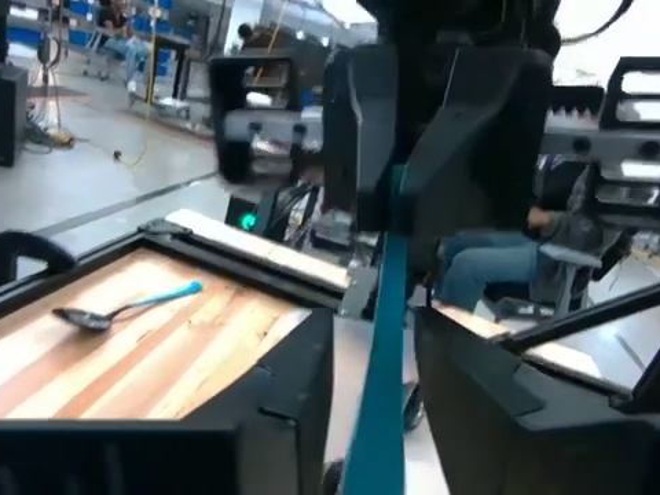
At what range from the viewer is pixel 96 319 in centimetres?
46.5

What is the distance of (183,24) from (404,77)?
560.3 cm

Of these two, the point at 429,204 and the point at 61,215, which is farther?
the point at 61,215

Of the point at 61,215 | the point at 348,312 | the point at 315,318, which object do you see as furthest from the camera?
the point at 61,215

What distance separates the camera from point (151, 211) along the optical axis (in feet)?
10.053

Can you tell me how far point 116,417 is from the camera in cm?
37.4

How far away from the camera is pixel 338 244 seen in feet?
8.579

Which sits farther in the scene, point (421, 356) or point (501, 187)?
point (501, 187)

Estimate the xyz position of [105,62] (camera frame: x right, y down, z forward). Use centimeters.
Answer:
(-260.9, -214.8, 518.5)

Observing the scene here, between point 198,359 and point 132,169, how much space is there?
3.669 m

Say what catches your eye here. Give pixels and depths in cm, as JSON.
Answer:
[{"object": "teal-handled utensil", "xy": [378, 343], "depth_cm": 9.4}]

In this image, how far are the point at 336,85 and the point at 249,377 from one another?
11.5cm

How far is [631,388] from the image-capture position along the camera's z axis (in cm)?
60.9

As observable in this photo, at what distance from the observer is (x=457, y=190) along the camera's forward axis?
0.432 ft

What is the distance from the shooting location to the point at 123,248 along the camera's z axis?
0.618 m

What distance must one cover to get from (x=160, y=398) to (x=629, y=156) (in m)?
0.401

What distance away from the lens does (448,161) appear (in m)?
0.120

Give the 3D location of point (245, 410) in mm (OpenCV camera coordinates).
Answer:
(-11, 22, 59)
